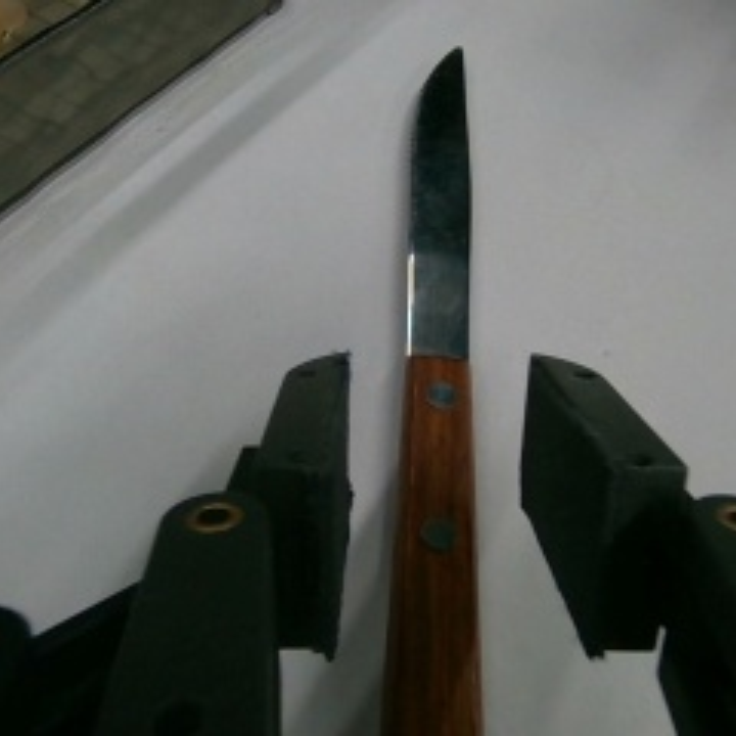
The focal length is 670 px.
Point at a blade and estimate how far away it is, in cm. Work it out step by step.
Pixel: (440, 157)
Opposite edges: (413, 203), (468, 204)
Apparent size = sqrt((468 - 413)^2 + (204 - 203)^2) = 55 px
Physical size ≈ 1.3 cm
Depth = focal length * physical size / apparent size = 670 * 1.3 / 55 = 15.8 cm
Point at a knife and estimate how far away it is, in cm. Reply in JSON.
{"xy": [430, 648], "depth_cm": 10.5}
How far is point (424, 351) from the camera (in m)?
0.139
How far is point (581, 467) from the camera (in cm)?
7.9
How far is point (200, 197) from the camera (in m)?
0.164
